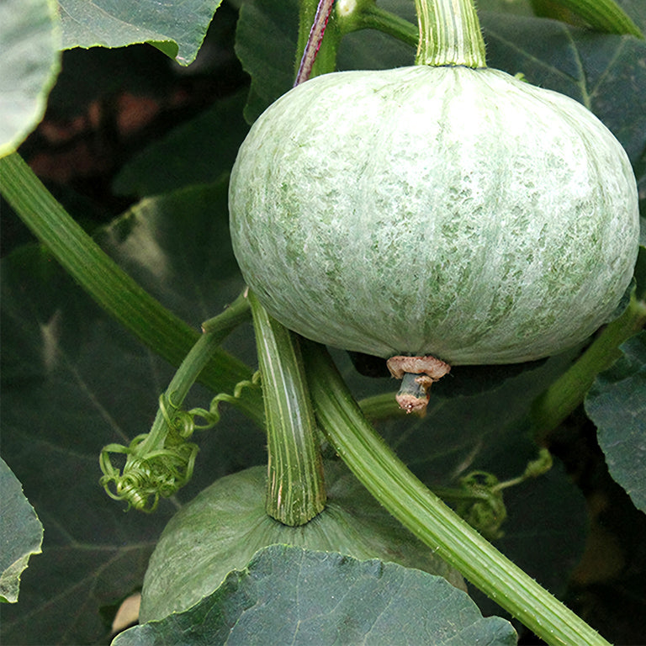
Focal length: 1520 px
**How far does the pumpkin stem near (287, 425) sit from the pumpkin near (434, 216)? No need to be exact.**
5 inches.

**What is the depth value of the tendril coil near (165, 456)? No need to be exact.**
27 inches.

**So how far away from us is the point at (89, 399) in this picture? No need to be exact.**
33 inches.

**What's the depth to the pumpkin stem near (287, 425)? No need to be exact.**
26 inches.

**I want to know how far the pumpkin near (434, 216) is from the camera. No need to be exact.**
23 inches.

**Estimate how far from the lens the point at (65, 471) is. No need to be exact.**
33 inches.

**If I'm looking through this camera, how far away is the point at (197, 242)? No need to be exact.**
34 inches.

